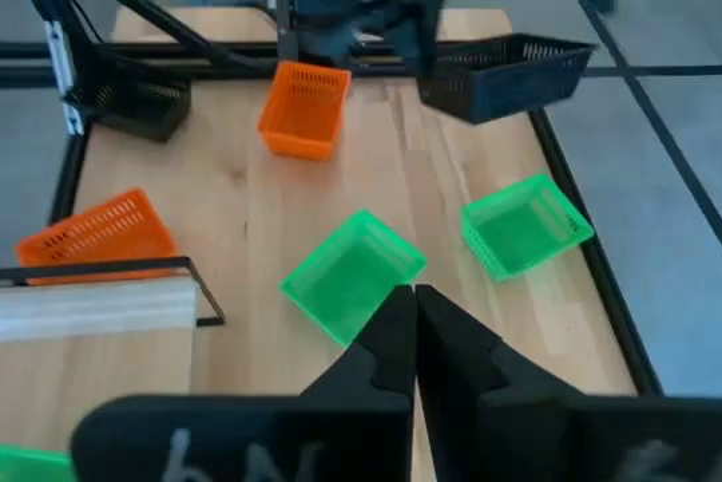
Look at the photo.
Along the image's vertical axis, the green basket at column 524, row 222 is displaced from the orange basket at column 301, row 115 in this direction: down.
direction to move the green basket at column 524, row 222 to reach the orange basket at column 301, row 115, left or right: left
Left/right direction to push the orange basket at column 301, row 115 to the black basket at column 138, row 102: left.
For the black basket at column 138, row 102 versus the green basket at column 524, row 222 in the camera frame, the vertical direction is up.
